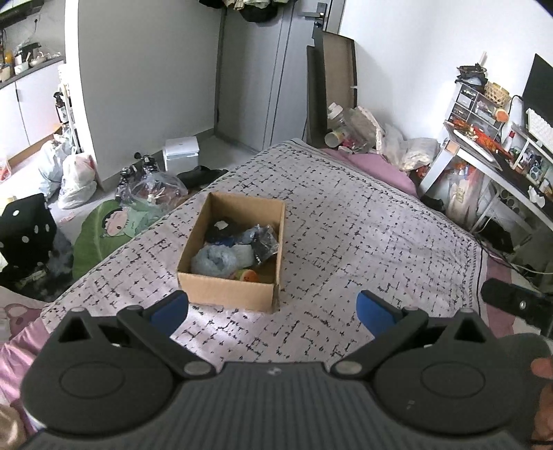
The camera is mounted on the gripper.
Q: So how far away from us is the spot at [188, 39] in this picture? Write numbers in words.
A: one hundred twelve centimetres
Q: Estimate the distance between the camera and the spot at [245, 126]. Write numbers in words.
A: one hundred fifty-nine centimetres
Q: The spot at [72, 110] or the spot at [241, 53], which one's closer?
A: the spot at [72, 110]
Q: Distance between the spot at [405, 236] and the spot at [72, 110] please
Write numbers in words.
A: one hundred sixty-six centimetres
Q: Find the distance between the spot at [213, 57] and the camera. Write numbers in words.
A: one hundred thirty-five centimetres
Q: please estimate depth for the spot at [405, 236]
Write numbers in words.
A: fifty-nine centimetres
